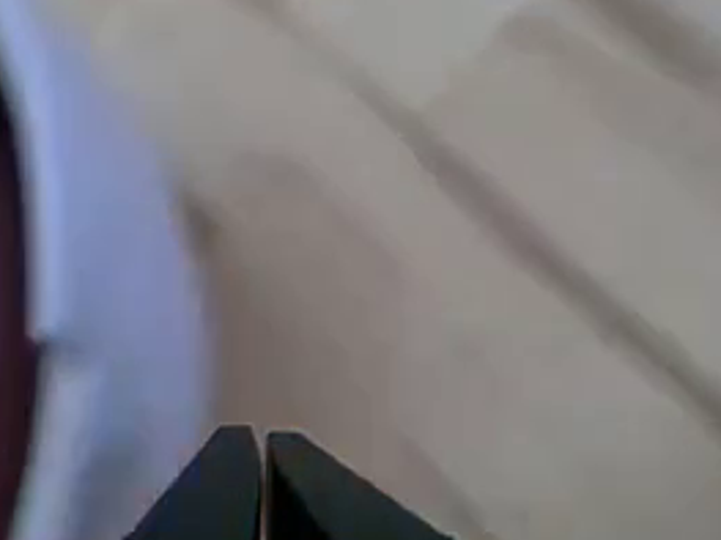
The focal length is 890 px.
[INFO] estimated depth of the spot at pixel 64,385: 9.5 centimetres
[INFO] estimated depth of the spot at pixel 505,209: 17.3 centimetres
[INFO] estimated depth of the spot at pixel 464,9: 18.6 centimetres
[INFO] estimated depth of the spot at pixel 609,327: 16.2 centimetres
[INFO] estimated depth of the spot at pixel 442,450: 16.7 centimetres
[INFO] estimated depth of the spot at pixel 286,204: 18.9 centimetres
